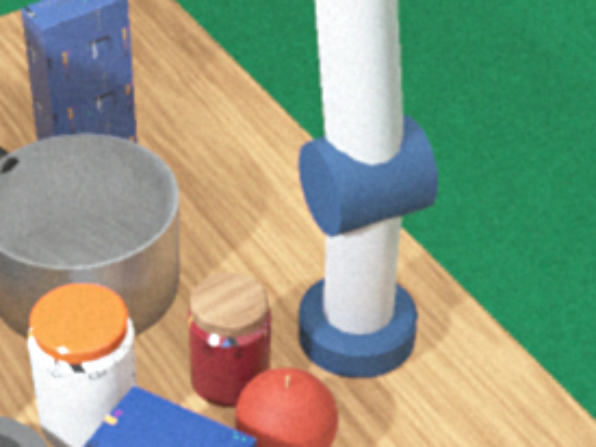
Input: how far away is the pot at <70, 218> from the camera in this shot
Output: roughly 1.4 m
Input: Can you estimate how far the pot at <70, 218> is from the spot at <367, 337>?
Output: roughly 0.3 m
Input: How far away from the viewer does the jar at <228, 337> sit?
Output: roughly 1.2 m
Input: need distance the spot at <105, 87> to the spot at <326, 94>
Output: roughly 0.3 m
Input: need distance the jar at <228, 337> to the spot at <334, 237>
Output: roughly 0.1 m
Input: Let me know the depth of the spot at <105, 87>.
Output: roughly 1.4 m
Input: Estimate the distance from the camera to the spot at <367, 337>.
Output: roughly 1.2 m
